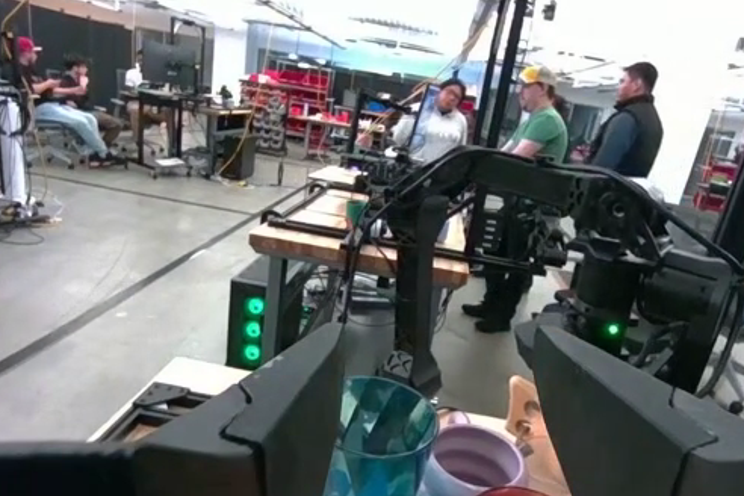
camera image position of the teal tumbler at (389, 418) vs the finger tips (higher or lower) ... Lower
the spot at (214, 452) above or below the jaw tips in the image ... Below
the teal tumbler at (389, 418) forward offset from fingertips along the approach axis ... 8.4 inches
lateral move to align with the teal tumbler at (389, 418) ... Left: 0.9 inches
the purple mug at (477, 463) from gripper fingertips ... 13.5 inches
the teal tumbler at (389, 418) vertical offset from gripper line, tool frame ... Down: 7.1 inches
